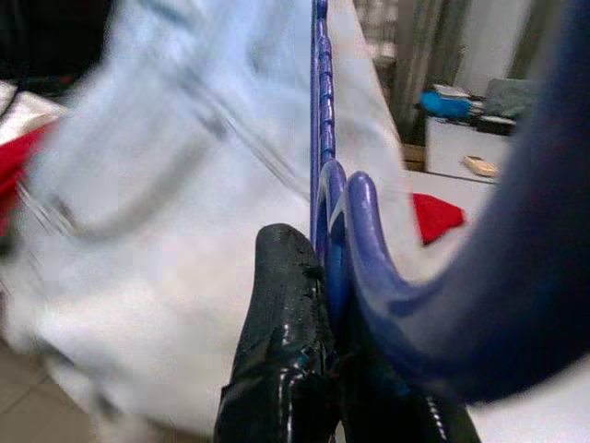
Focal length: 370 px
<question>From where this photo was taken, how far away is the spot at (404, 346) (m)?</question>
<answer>0.063 m</answer>
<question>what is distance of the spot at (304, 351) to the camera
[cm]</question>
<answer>6.0 cm</answer>
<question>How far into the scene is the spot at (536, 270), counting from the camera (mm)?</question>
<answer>50 mm</answer>
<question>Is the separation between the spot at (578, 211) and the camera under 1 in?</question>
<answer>No</answer>
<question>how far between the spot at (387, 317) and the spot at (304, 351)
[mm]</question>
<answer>16 mm</answer>
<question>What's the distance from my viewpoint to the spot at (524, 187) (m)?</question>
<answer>0.051 m</answer>
